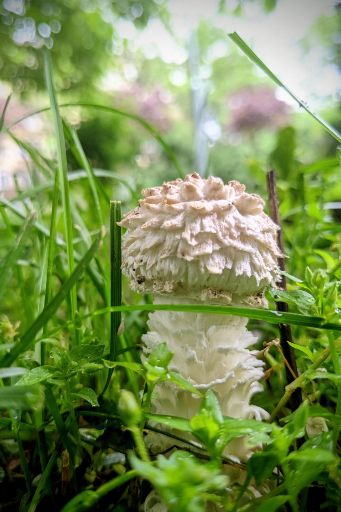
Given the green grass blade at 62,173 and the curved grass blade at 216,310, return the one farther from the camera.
the green grass blade

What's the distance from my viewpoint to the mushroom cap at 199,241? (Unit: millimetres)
roughly 122 mm

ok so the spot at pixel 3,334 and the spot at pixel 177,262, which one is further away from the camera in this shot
the spot at pixel 3,334

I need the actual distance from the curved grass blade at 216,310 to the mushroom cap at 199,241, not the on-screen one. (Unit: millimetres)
roughly 20 mm

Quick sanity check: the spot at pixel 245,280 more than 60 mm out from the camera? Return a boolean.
true

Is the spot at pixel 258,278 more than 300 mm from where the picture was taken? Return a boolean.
false

